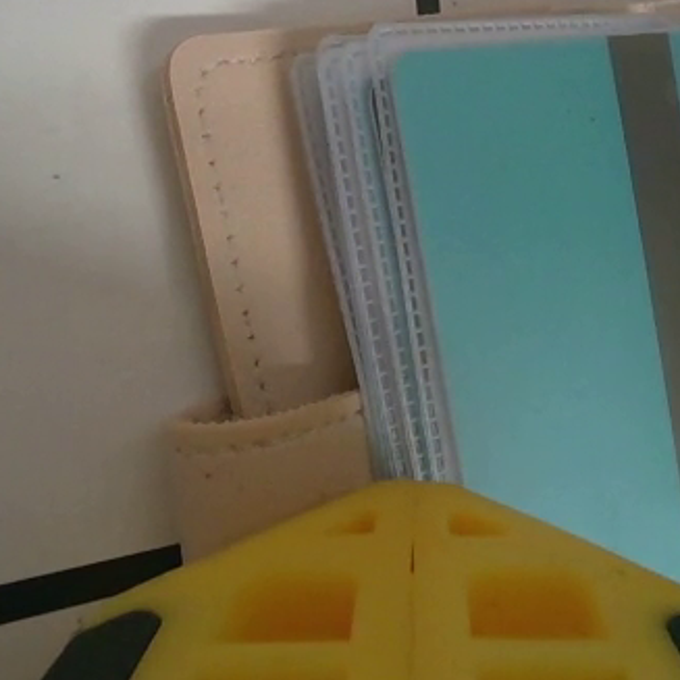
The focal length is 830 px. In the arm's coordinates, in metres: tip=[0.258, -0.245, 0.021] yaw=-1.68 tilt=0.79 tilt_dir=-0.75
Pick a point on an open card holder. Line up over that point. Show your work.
Open card holder: at (229, 240)
Going straight down, the gripper lands at: (361, 504)
Offset right in the image ≈ -0.019 m
Offset up in the image ≈ 0.033 m
Image right, in the arm's axes = (cos(yaw), sin(yaw)) = (cos(-1.68), sin(-1.68)) = (-0.109, -0.994)
Image up, in the arm's axes = (-sin(yaw), cos(yaw)) = (0.994, -0.109)
Move = offset right * image right + offset up * image up = -0.019 * (-0.109, -0.994) + 0.033 * (0.994, -0.109) = (0.035, 0.015) m
Goal = tip + move = (0.258, -0.245) + (0.035, 0.015) = (0.293, -0.230) m
Length of the move = sqrt(0.035^2 + 0.015^2) = 0.038 m
Lined up before moving (within 0.02 m)? 0.038 >= 0.02, so no
